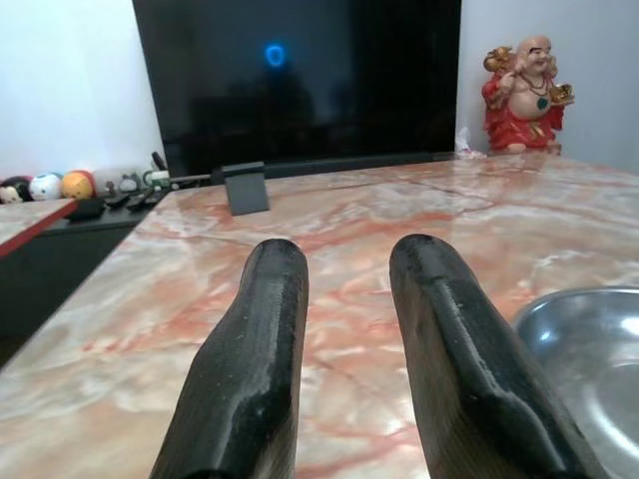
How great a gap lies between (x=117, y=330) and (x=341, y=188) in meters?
0.50

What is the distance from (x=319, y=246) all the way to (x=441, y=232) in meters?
0.16

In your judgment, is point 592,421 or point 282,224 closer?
point 592,421

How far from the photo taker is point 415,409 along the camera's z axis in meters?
0.09

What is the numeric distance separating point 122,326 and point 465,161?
78.3cm

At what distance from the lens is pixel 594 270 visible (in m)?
0.40

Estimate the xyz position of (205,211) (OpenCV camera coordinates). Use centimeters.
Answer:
(-20.5, -5.0, 71.1)

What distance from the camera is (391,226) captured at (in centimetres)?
56.4

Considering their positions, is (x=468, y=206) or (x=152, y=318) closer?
(x=152, y=318)

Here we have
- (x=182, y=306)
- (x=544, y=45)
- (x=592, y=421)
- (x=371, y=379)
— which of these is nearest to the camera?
(x=592, y=421)

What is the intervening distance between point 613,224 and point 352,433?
0.46 metres

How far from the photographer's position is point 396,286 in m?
0.11

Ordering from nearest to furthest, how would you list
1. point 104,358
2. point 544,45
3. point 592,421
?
point 592,421 < point 104,358 < point 544,45

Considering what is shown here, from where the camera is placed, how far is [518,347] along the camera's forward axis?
6.4cm

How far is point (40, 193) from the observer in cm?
145.3

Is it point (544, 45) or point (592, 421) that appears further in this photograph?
point (544, 45)

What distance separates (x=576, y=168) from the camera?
0.79 m

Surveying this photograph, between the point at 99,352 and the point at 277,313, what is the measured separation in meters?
0.33

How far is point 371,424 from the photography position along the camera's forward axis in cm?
24.7

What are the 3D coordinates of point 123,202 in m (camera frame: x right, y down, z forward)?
(-0.699, -0.132, 1.422)

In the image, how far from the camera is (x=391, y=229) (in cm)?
55.5

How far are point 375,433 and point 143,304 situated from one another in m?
0.28

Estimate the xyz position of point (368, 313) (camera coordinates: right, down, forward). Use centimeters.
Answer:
(4.1, 6.6, 36.1)
